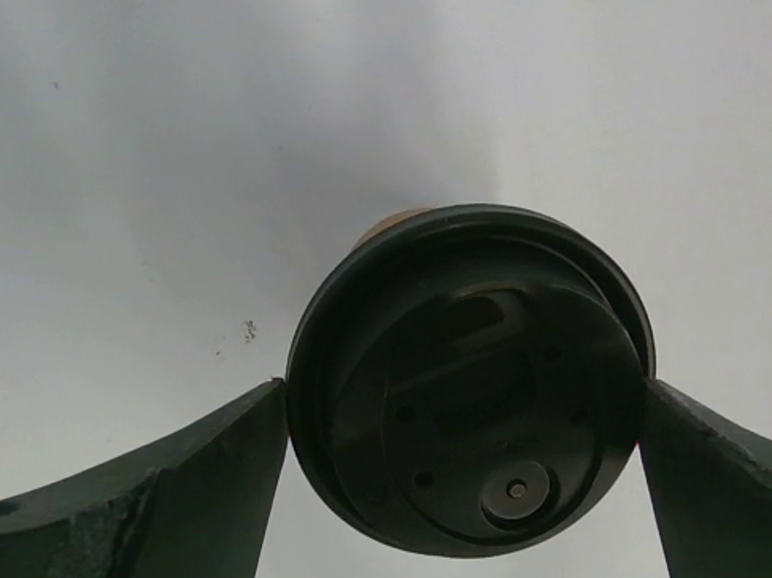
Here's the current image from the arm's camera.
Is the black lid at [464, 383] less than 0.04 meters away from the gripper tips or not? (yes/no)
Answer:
yes
